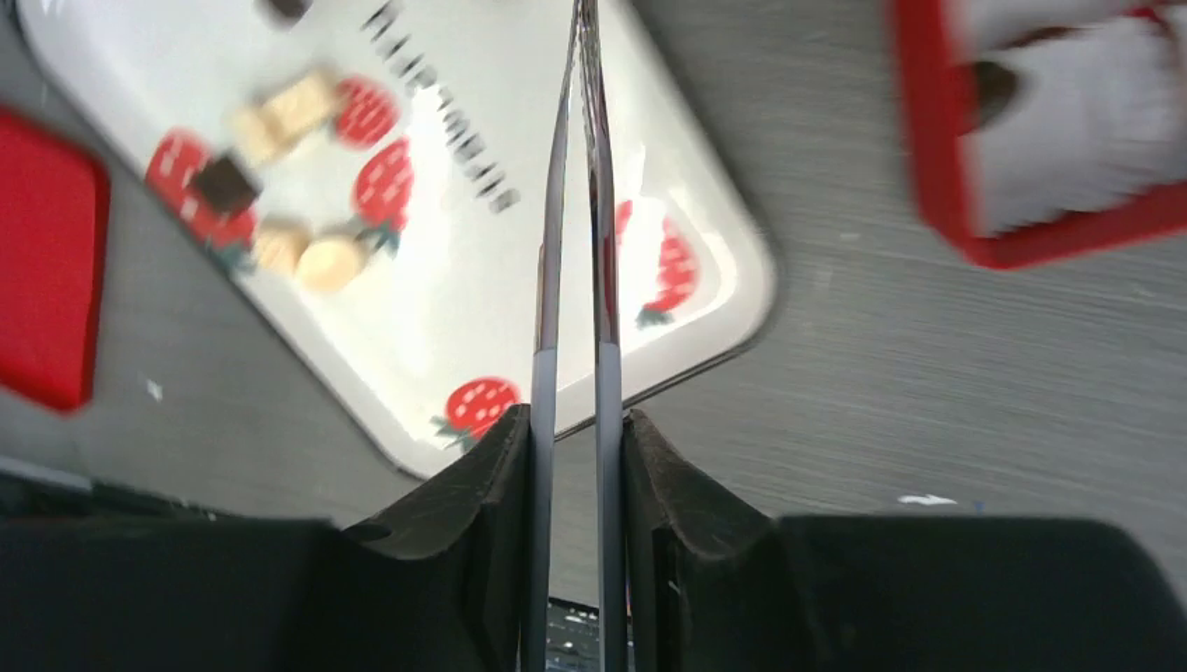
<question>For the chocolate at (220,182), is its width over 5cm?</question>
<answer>no</answer>
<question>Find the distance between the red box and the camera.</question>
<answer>22.0cm</answer>
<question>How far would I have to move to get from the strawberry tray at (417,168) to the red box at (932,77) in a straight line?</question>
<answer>23.0cm</answer>
